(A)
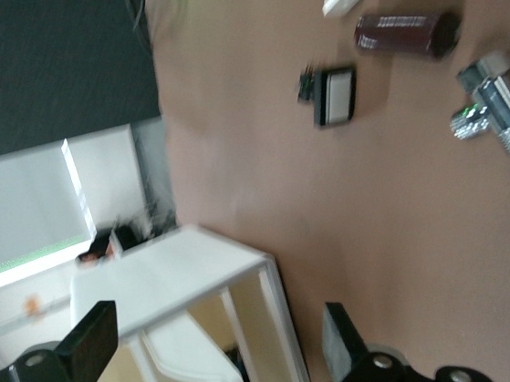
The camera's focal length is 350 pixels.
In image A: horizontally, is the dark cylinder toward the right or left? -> Right.
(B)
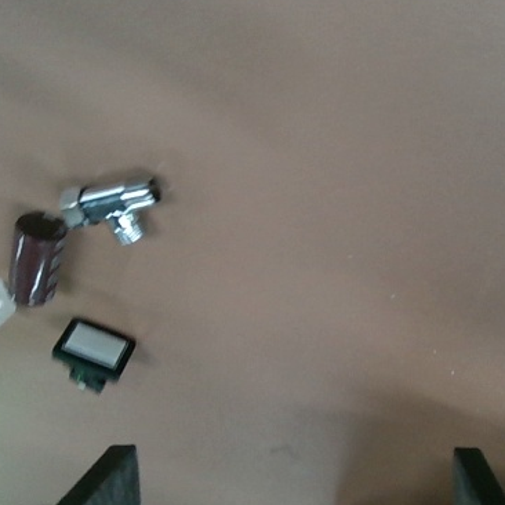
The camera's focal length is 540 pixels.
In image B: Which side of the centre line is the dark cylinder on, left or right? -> Left.
